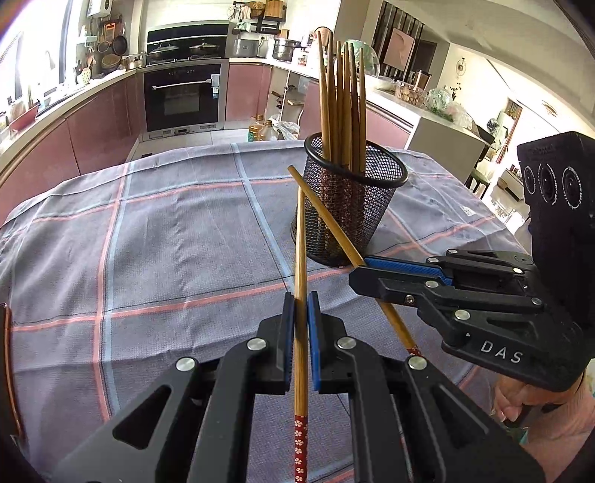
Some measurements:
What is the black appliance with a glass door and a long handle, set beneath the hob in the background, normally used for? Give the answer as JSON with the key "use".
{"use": "baking and roasting food"}
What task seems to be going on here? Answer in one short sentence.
Grippers are being used to move chopsticks to or from a mesh holder.
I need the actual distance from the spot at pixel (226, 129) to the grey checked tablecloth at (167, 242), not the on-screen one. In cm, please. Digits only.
235.9
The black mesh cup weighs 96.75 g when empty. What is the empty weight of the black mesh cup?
96.75 g
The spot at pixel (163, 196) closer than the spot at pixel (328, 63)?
No
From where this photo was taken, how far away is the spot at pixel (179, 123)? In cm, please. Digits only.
188.4
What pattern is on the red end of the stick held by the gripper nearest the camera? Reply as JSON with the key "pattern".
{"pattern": "small white flowers"}
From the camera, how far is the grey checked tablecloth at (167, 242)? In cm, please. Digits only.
19.8
